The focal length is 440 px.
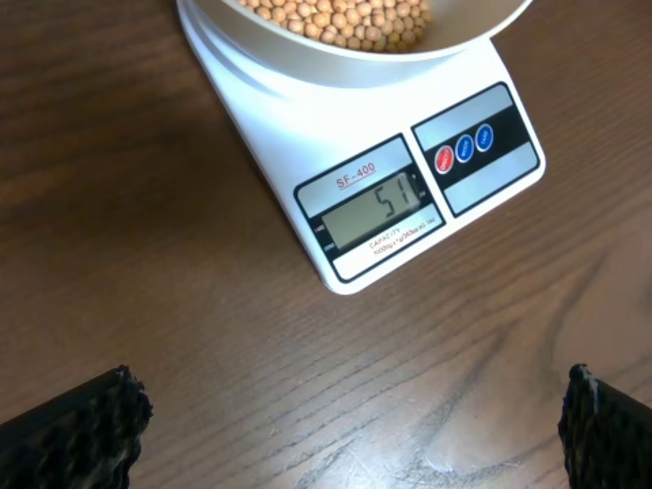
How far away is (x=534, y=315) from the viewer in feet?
0.839

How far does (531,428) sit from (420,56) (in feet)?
0.711

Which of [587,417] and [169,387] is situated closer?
[587,417]

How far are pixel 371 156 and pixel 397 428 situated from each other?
0.476 feet

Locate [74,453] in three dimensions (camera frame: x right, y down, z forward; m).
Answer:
(-0.043, 0.036, 0.079)

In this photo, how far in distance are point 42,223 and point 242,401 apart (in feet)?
0.418

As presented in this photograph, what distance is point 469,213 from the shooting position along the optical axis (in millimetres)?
241

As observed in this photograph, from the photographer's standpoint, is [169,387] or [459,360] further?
[459,360]

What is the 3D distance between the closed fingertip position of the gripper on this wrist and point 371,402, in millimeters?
149

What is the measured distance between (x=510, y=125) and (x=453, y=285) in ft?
0.322

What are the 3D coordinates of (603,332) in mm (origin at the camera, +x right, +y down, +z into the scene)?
(174, 55, 263)

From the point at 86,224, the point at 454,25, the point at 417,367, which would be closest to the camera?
the point at 454,25

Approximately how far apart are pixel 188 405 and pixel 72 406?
0.151 m

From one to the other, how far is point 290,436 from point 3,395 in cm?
13.0

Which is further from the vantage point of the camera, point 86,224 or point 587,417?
point 86,224

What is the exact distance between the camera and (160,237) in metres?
0.225

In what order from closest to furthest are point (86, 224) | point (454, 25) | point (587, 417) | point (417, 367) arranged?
point (587, 417) < point (454, 25) < point (86, 224) < point (417, 367)

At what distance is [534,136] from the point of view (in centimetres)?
25.0

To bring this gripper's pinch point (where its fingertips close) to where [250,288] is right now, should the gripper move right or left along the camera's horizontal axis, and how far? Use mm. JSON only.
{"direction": "left", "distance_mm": 44}

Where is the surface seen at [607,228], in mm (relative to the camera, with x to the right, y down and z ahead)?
(183, -10, 272)

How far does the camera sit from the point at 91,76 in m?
0.229

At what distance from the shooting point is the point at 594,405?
0.272 ft

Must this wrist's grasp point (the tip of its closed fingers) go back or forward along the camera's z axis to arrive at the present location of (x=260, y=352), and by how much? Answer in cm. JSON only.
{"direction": "forward", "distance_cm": 13.2}

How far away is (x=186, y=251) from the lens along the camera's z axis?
0.742 ft

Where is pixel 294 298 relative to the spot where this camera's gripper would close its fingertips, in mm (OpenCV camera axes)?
(-22, -6, 138)

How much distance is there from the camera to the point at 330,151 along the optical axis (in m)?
0.222

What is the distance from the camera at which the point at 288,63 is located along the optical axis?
0.546 feet
